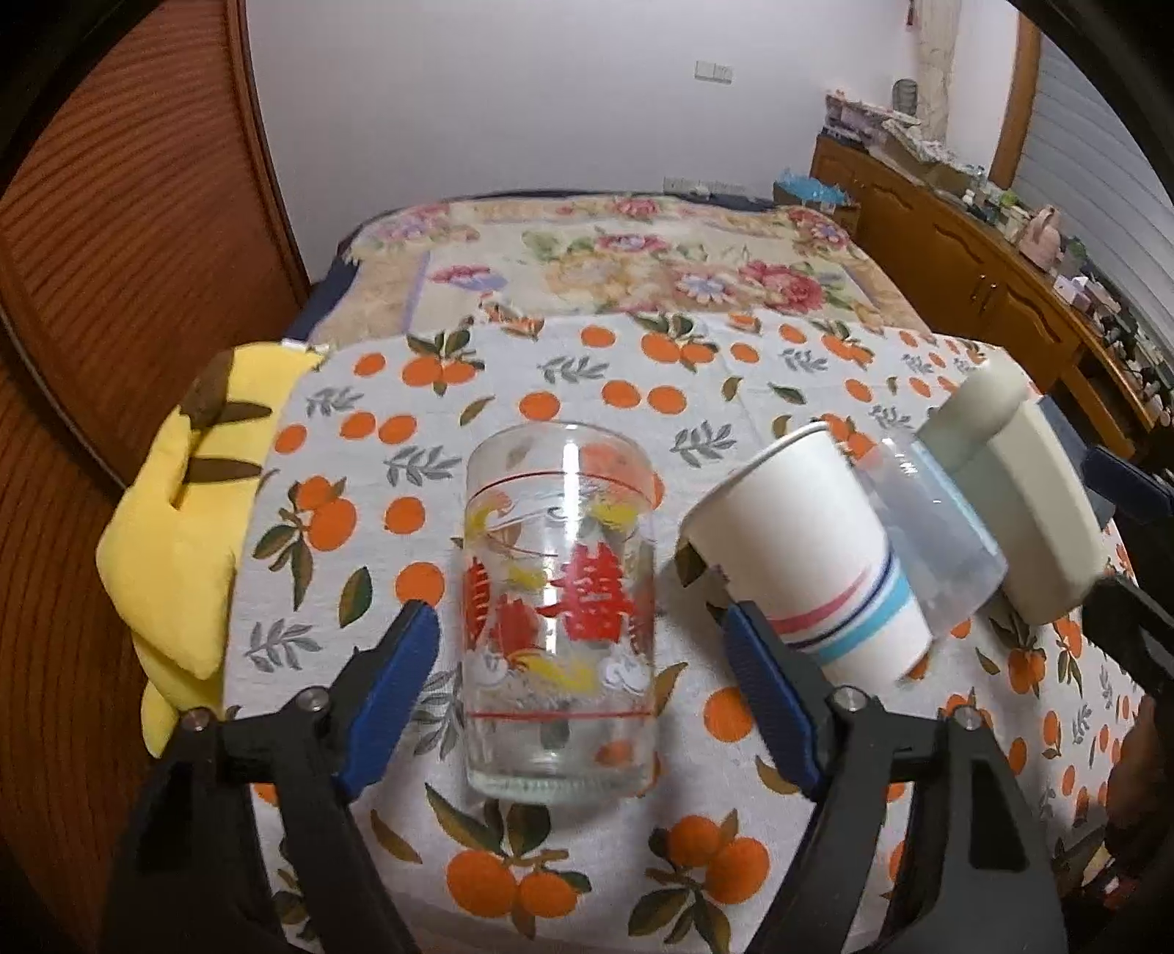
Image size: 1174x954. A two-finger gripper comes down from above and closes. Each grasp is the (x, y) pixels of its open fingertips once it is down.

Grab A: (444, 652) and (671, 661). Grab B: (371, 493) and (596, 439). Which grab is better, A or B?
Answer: A

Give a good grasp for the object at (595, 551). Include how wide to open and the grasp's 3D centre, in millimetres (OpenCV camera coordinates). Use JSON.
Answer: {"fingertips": [[434, 620], [683, 623]], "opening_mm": 76, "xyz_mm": [-8, 41, 130]}

